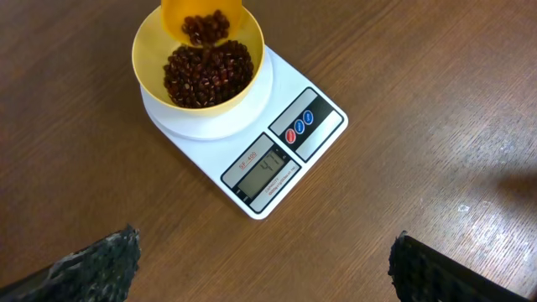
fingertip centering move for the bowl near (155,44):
11.1 cm to the left, 4.9 cm up
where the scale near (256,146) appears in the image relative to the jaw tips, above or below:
above
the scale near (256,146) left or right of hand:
left
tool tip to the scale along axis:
19.1 cm
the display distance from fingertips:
19.3 cm
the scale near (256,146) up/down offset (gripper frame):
5.0 cm down
